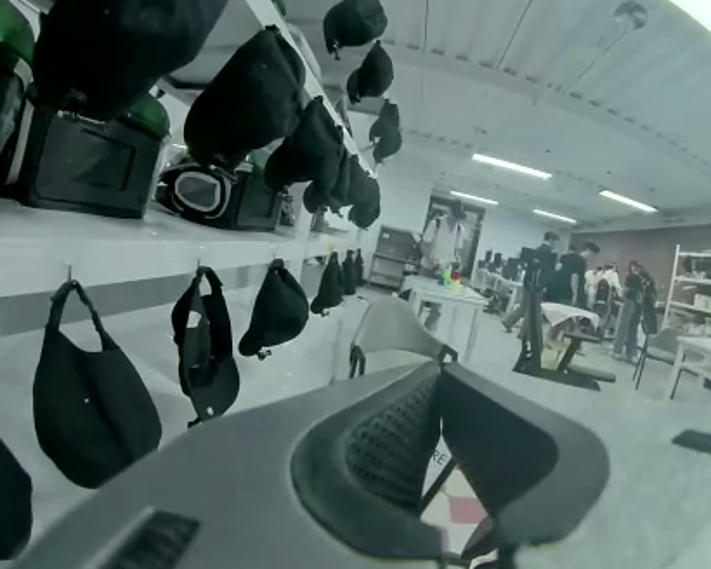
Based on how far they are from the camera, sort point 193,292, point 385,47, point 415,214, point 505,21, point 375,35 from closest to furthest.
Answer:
1. point 193,292
2. point 375,35
3. point 505,21
4. point 385,47
5. point 415,214

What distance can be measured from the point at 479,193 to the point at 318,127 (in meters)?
4.002

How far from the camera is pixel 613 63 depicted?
901 mm

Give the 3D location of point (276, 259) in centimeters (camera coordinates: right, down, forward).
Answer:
(-19.6, -5.9, 66.6)

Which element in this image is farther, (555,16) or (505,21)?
(505,21)

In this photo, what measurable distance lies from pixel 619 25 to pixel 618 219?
13.068 ft

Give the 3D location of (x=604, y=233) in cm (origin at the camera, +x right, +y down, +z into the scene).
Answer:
(439.6, -76.4, 326.9)

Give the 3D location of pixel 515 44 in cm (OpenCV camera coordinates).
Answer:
(114.8, -188.5, 125.1)

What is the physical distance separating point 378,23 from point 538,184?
4067mm

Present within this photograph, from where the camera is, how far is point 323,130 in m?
0.543

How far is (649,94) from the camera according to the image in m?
0.927

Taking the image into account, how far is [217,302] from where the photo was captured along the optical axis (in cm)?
47.4

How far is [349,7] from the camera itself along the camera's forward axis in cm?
45.8

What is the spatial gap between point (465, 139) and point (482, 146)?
1.035 feet

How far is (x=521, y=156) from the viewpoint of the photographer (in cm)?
308.4

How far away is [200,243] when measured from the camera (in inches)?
16.61

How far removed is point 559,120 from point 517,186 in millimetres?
1595

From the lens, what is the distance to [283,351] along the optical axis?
1010mm

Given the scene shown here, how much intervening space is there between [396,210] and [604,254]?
3922 millimetres

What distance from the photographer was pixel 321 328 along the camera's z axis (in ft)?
4.386

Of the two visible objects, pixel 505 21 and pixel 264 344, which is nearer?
pixel 264 344

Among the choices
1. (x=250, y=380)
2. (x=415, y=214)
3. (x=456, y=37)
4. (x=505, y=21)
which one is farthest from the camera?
(x=415, y=214)

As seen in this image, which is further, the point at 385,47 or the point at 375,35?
the point at 385,47
